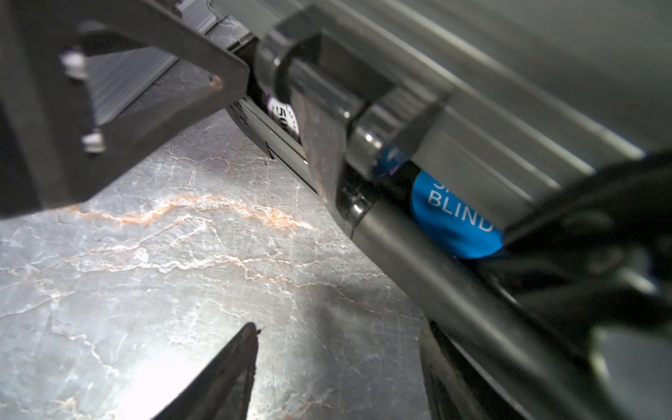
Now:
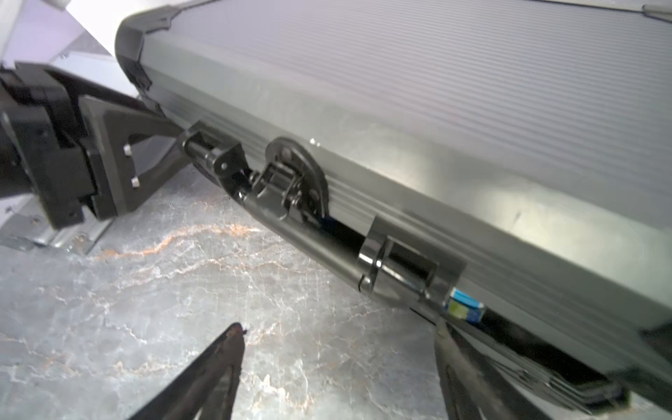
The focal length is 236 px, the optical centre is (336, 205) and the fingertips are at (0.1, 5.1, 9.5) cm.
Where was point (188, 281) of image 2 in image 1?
[192, 284]
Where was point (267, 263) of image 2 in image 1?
[322, 285]
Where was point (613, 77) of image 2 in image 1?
out of view
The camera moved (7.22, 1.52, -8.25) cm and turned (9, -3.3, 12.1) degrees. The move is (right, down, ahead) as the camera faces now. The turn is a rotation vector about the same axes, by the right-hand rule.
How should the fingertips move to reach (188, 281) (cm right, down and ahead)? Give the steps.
Match in image 1: (192, 284)
Lens distortion: small
With the camera's turn undone = (192, 284) rotated by (-9, 3.3, -12.1) degrees = (224, 354)
Shift in y = 354 − 281 = 73 px
Pixels from centre = 354 − 205 = 149 px
Depth = (focal length × move down − pixels from centre × move ahead) ÷ shift = (236 × 1.52 − 149 × (-8.25)) ÷ 73 = (358.72 − (-1229.25)) ÷ 73 = 1587.97 ÷ 73 = 21.8 cm
Right of the camera ≈ -13.8 cm
Down from the camera ≈ 6.6 cm
Offset = (right, down, depth) − fingertips = (-13.8, 6.6, 21.8) − (0.1, 5.1, 9.5) = (-13.9, 1.5, 12.3) cm
If I closed now, would that point be between the fingertips? no
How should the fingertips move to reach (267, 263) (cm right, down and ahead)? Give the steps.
Match in image 1: (322, 285)
Lens distortion: small
With the camera's turn undone = (322, 285) rotated by (-9, 3.3, -12.1) degrees = (357, 329)
Shift in x = 357 − 267 = 90 px
Pixels from centre = 357 − 336 = 21 px
Depth = (focal length × move right − pixels from centre × move ahead) ÷ shift = (236 × 7.22 − 21 × (-8.25)) ÷ 90 = (1703.92 − (-173.25)) ÷ 90 = 1877.17 ÷ 90 = 20.9 cm
Right of the camera ≈ -6.1 cm
Down from the camera ≈ 4.8 cm
Offset = (right, down, depth) − fingertips = (-6.1, 4.8, 20.9) − (0.1, 5.1, 9.5) = (-6.2, -0.3, 11.4) cm
If I closed now, would that point be between the fingertips? no
